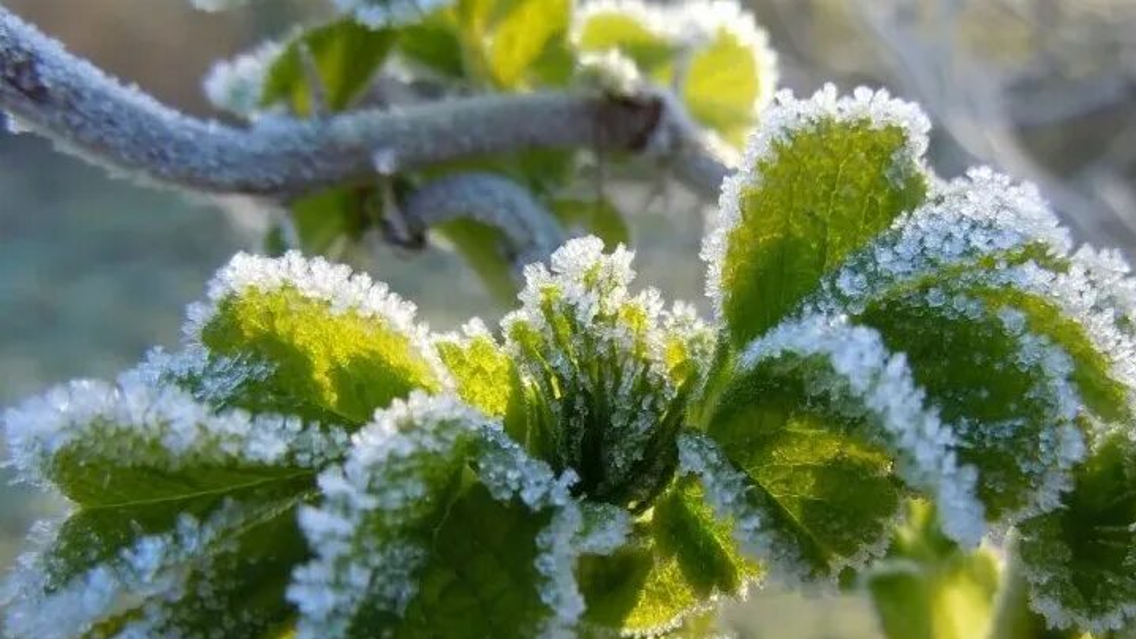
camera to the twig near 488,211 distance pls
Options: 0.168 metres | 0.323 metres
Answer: 0.168 metres
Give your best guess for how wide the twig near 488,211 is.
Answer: 0.004 metres
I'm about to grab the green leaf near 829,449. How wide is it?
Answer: 0.012 metres
